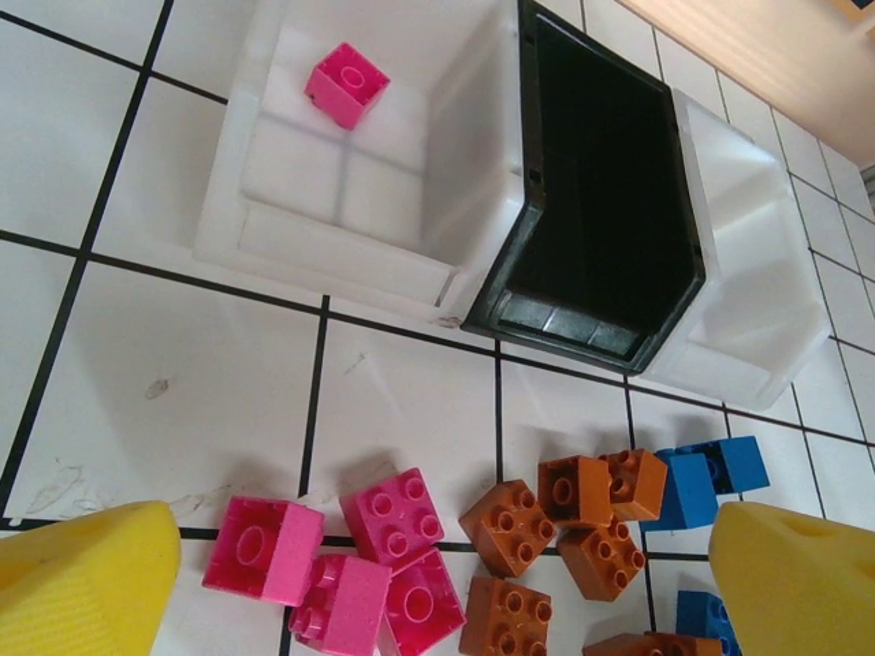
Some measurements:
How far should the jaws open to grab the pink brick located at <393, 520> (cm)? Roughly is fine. 3 centimetres.
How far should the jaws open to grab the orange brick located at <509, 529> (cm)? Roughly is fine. 4 centimetres.
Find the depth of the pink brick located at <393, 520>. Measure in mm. 218 millimetres.
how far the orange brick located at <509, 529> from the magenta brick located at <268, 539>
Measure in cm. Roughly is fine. 11 centimetres.
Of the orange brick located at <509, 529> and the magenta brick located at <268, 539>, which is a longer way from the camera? The orange brick.
